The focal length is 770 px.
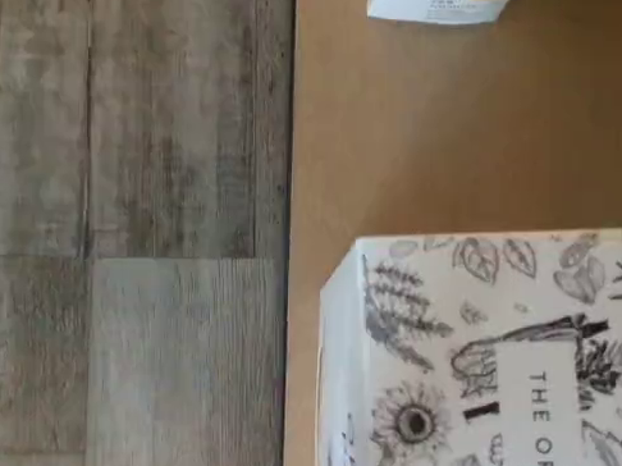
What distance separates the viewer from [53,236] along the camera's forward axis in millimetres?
398

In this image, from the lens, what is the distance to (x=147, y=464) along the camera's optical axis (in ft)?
1.267

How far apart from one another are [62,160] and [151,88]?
6.0 cm

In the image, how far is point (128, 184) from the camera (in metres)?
0.404

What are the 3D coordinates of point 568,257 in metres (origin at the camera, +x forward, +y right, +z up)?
(0.147, 0.049, -0.005)

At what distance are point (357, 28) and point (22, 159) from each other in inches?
7.37

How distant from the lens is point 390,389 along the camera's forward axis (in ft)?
0.472

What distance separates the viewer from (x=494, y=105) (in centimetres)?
34.0

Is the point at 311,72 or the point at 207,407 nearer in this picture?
the point at 311,72

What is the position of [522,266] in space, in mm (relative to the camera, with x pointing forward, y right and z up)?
(147, 41, -6)

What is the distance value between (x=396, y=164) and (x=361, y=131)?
0.021 meters

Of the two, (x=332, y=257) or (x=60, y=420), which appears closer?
(x=332, y=257)

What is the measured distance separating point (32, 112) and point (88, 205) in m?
0.057

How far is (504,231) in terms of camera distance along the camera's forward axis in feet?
1.095

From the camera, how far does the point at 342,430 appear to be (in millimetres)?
174

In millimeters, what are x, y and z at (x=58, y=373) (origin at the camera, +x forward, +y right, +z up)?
(390, -126, -70)

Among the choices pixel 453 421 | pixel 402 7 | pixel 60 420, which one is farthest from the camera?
pixel 60 420

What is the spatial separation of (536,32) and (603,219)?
88 millimetres

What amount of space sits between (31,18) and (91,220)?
11.3 cm

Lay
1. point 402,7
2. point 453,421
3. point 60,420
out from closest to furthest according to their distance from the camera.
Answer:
point 453,421 → point 402,7 → point 60,420

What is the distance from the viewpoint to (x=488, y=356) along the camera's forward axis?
0.471 feet

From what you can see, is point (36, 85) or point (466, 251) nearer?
point (466, 251)

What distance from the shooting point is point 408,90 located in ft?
1.115
